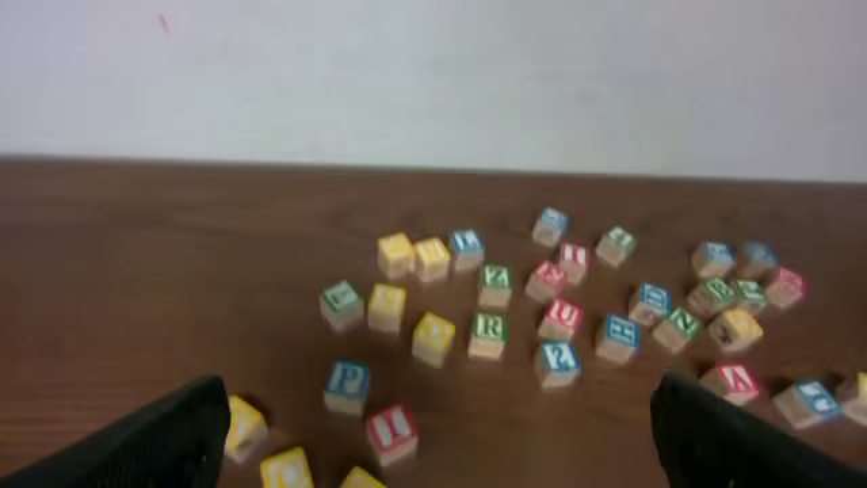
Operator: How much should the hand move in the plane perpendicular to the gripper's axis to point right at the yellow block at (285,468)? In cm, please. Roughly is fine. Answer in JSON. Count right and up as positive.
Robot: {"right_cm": -10, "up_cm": -20}
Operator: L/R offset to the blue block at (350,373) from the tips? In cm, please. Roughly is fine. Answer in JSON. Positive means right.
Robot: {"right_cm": -7}
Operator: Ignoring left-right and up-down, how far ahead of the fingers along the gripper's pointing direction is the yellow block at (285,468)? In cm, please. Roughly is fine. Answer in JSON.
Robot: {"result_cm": 13}
